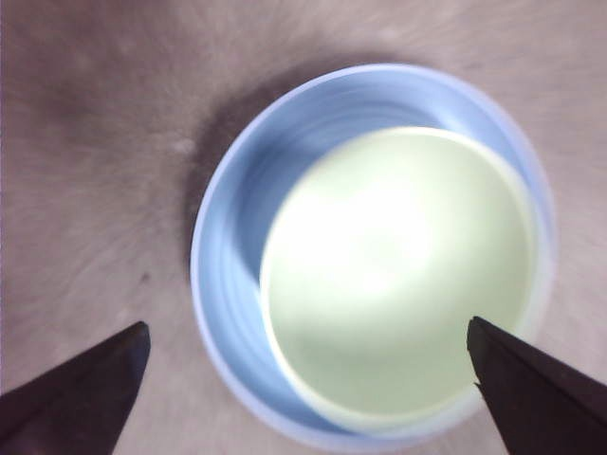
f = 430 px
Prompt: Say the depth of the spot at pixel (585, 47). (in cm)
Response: Roughly 27.9 cm from the viewpoint.

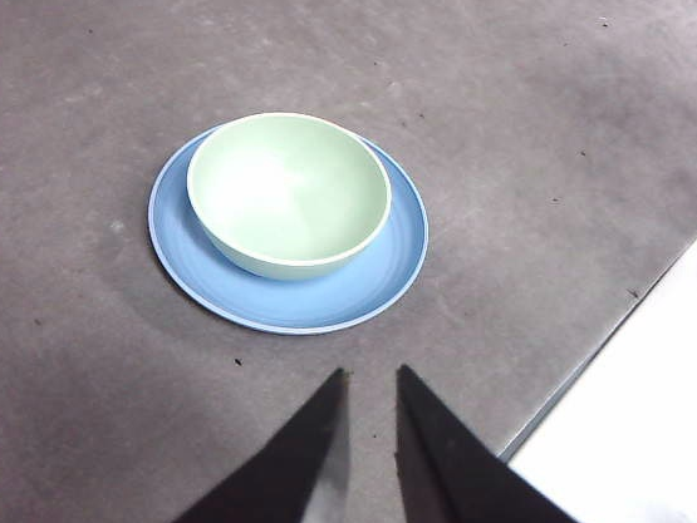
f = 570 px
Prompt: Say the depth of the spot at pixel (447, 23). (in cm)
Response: Roughly 64.4 cm from the viewpoint.

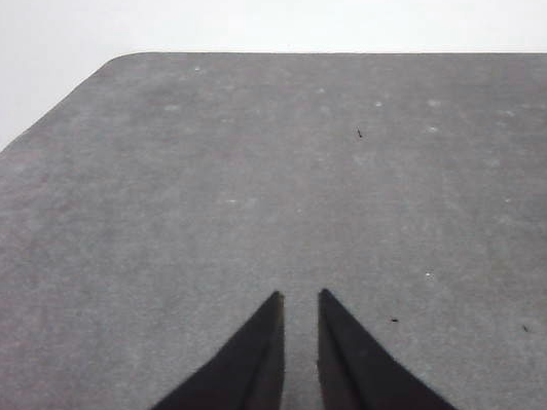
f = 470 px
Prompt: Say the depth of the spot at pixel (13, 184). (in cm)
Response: Roughly 40.8 cm from the viewpoint.

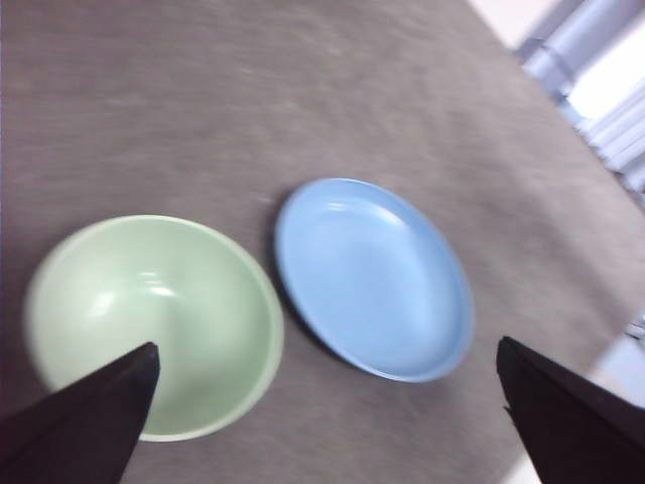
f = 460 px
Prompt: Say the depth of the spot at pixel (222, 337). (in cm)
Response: Roughly 32.1 cm from the viewpoint.

